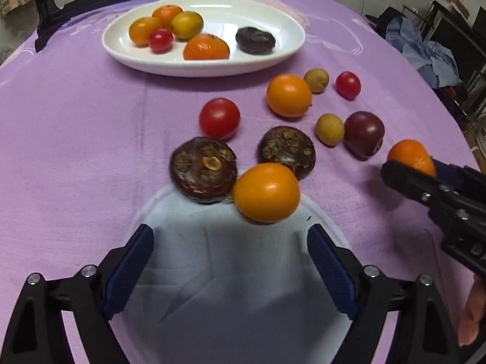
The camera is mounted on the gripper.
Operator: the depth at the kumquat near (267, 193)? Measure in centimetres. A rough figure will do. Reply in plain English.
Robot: The kumquat near (267, 193) has a depth from the camera of 11 centimetres.
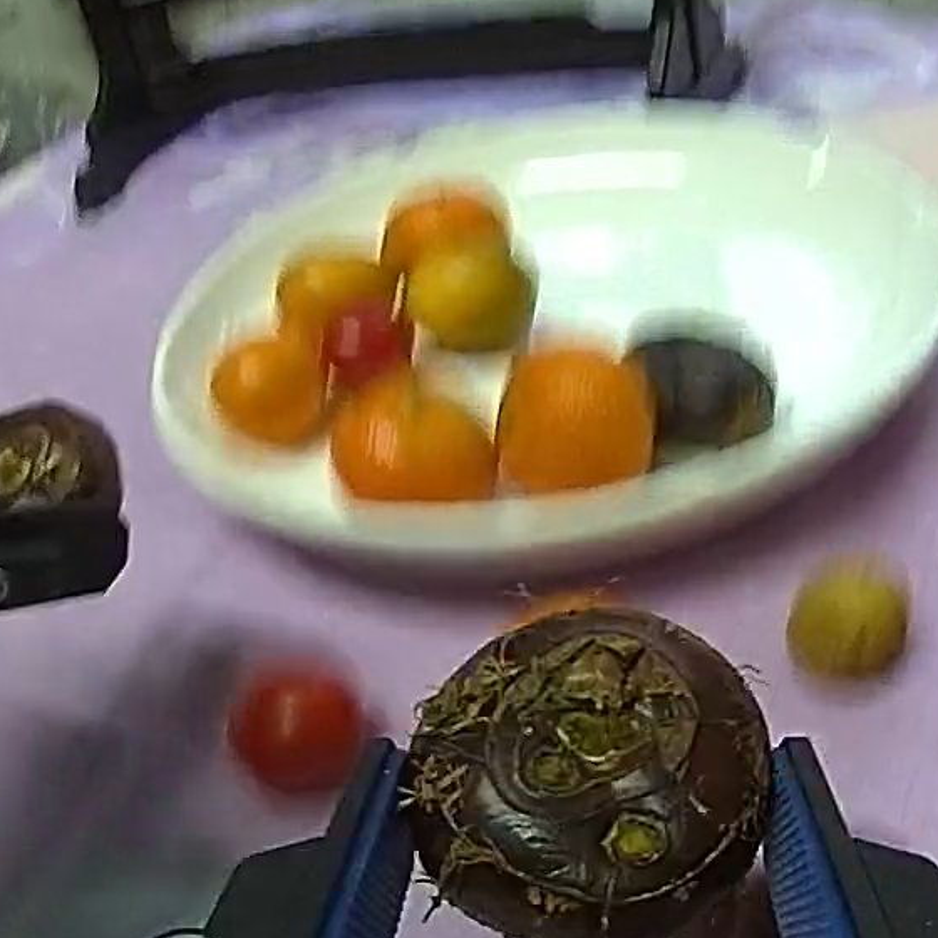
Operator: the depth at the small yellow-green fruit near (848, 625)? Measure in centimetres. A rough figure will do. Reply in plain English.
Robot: The small yellow-green fruit near (848, 625) has a depth from the camera of 21 centimetres.
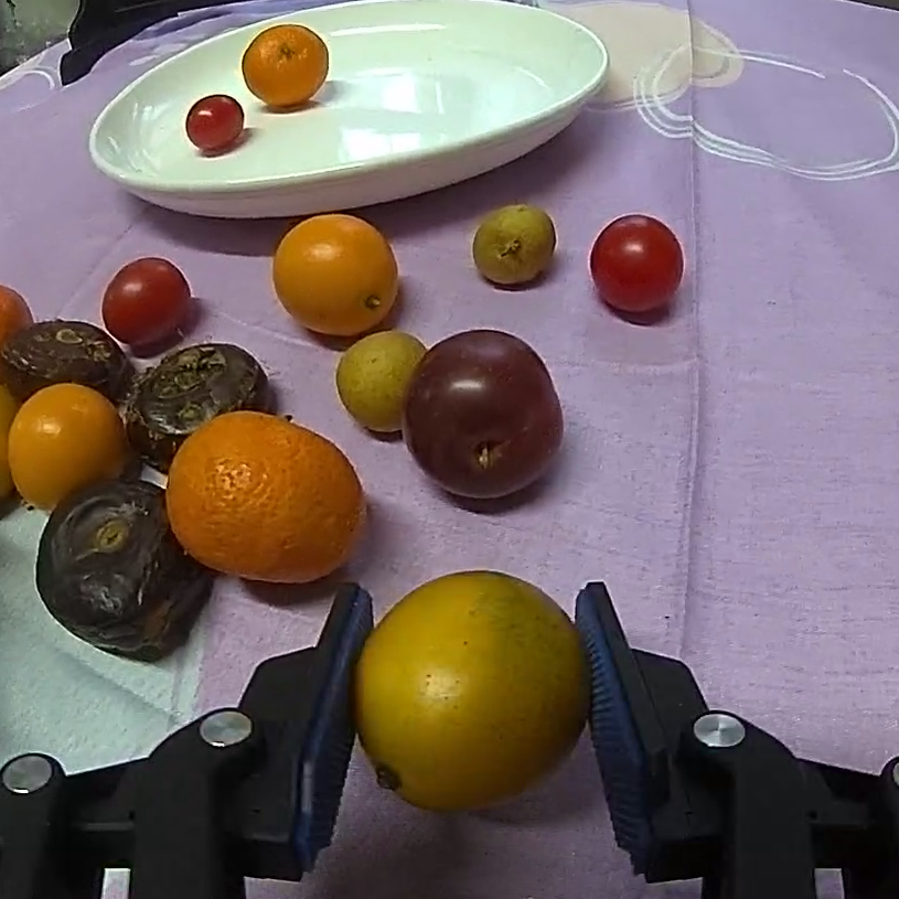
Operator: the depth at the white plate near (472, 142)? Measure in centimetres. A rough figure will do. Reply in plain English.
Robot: The white plate near (472, 142) has a depth from the camera of 22 centimetres.
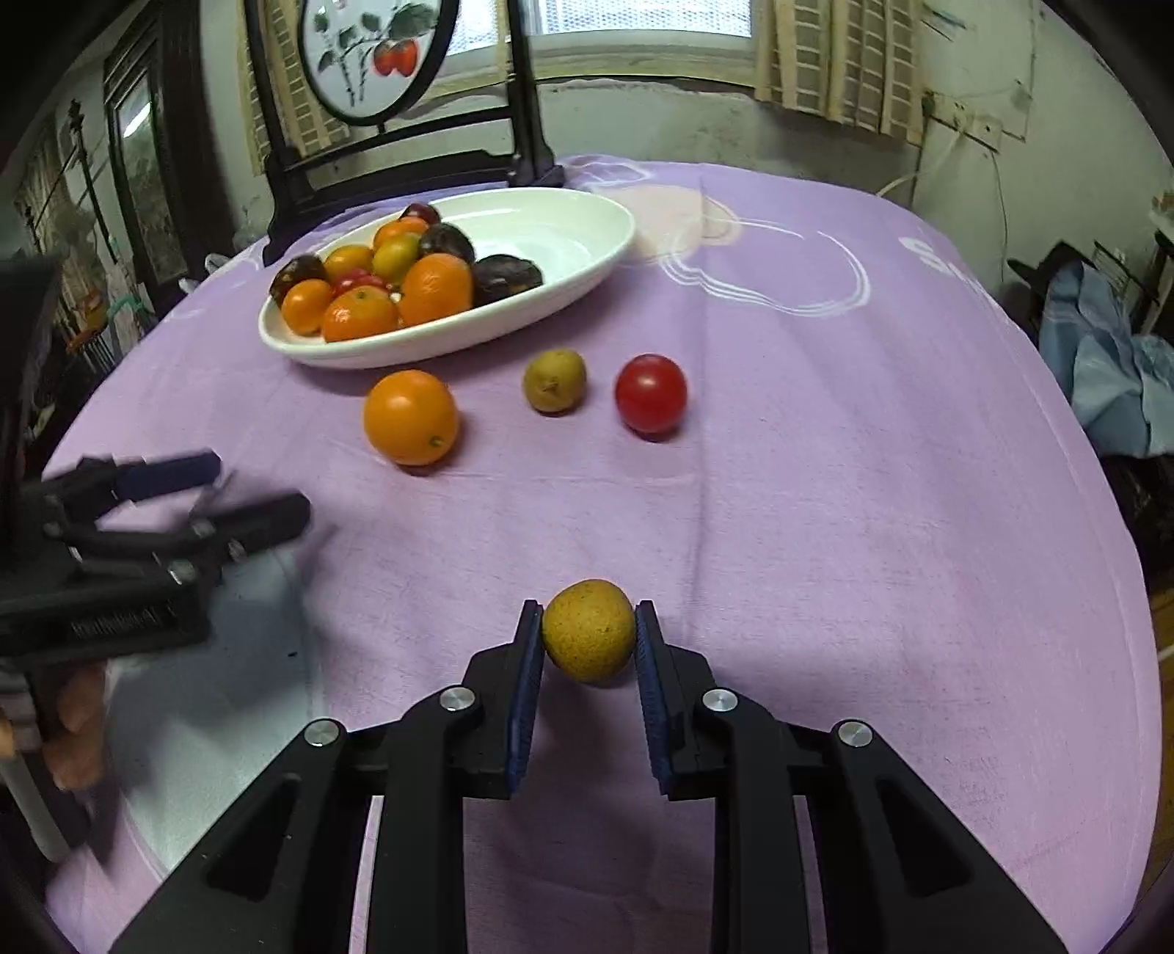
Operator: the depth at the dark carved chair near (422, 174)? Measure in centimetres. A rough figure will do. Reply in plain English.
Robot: The dark carved chair near (422, 174) has a depth from the camera of 37 centimetres.
